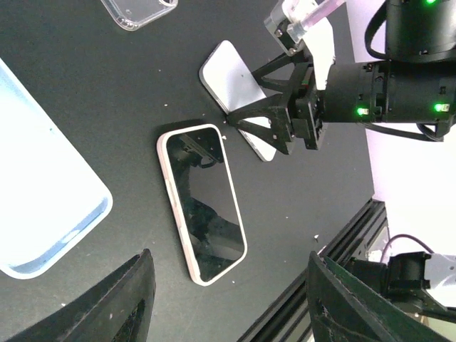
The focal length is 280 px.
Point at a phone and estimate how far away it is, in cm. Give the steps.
Position in the image: (192, 156)
Edges: (185, 128), (222, 275)
Apparent size = √((222 − 185)² + (275 − 128)²) = 152 px
Real size ≈ 15.0 cm
Depth = focal length × real size ÷ apparent size = 280 × 15.0 ÷ 152 = 27.6 cm
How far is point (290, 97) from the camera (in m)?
0.25
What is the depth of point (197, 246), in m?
0.26
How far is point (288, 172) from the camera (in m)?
0.41
